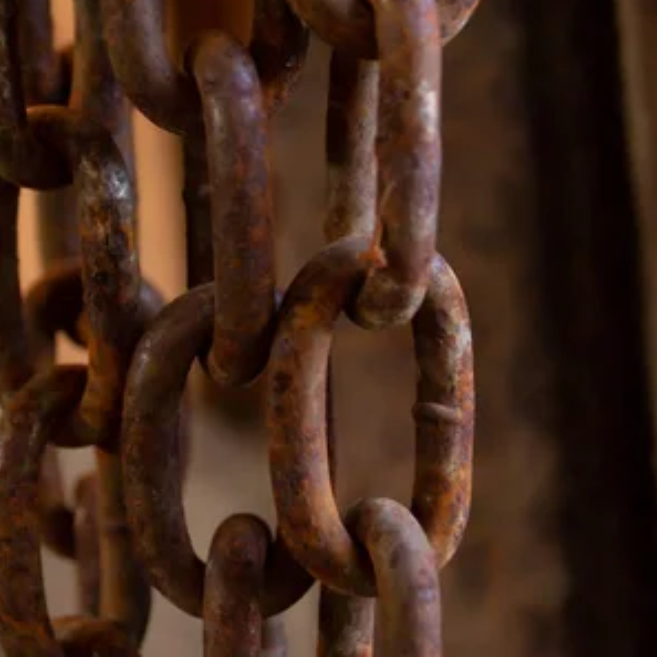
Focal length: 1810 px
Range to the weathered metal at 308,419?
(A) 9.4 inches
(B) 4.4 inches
A
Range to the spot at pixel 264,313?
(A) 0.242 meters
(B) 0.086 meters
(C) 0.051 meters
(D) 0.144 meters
A
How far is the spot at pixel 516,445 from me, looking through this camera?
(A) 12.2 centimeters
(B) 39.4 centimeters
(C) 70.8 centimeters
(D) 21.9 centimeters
B
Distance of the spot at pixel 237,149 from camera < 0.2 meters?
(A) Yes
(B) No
B
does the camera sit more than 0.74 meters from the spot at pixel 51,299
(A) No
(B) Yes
A
